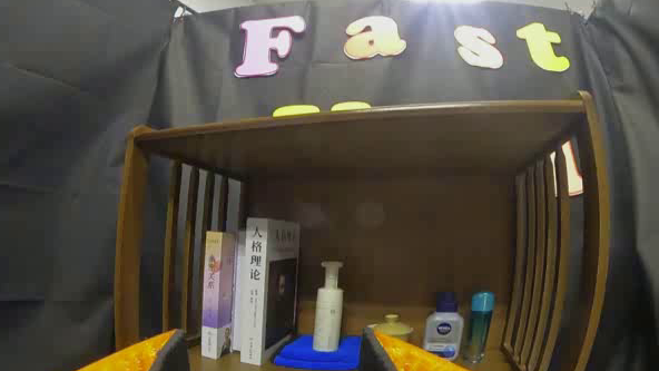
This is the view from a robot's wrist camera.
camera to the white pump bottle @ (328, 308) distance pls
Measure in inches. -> 22.0 inches
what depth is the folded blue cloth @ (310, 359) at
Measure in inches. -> 19.4 inches
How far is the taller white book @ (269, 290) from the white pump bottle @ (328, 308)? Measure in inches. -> 4.2 inches
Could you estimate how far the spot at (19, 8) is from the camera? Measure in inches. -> 26.4 inches
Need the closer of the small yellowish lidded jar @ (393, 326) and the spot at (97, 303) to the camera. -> the small yellowish lidded jar @ (393, 326)
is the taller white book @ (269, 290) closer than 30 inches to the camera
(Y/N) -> Y
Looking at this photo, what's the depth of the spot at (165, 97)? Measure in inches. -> 49.8 inches
